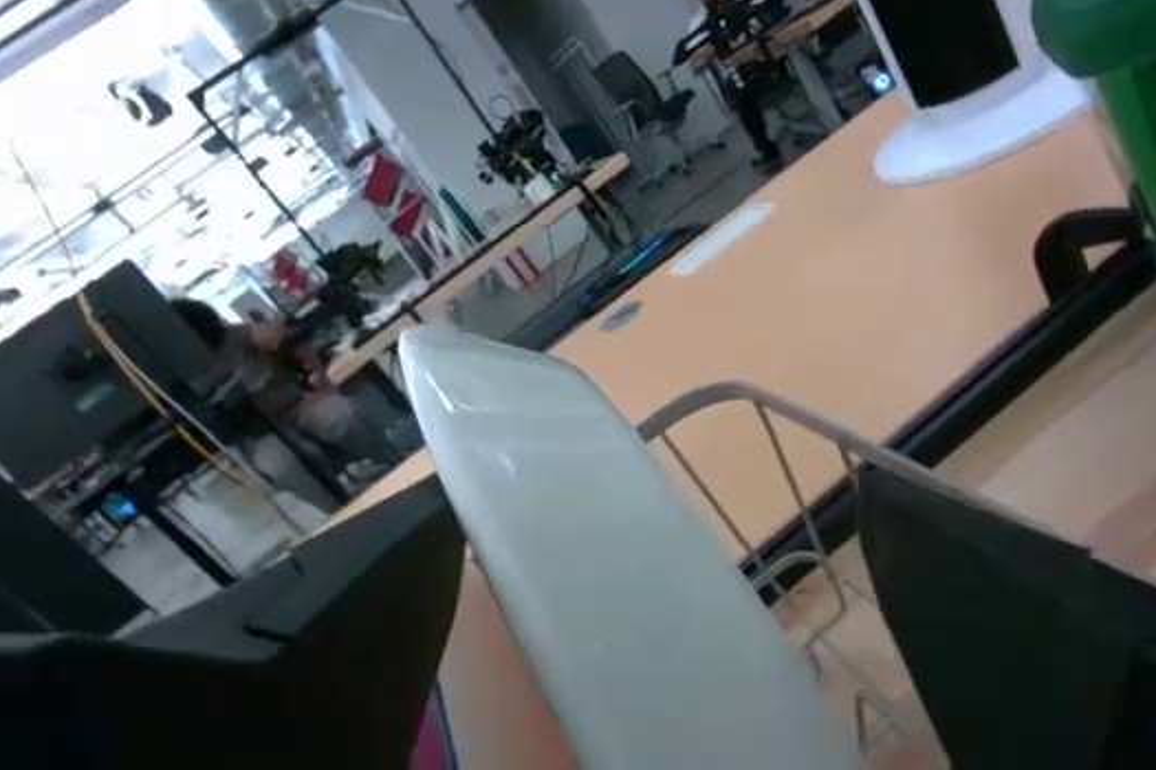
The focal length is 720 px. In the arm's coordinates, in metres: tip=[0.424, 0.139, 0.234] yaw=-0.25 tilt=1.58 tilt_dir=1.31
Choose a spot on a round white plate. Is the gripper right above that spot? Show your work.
Round white plate: pixel (595, 553)
Where the gripper would land: (667, 505)
Offset right in the picture ≈ -0.010 m
Offset up in the picture ≈ -0.014 m
Picture right, in the arm's axes = (cos(yaw), sin(yaw)) = (cos(-0.25), sin(-0.25)) = (0.969, -0.247)
Picture up, in the arm's axes = (-sin(yaw), cos(yaw)) = (0.247, 0.969)
Move = offset right * picture right + offset up * picture up = -0.010 * (0.969, -0.247) + (-0.014) * (0.247, 0.969) = (-0.013, -0.011) m
Goal = tip + move = (0.424, 0.139) + (-0.013, -0.011) = (0.411, 0.128) m
Length of the move = sqrt((-0.013)^2 + (-0.011)^2) = 0.017 m
Lined up (within 0.02 m)? 0.017 < 0.02, so yes
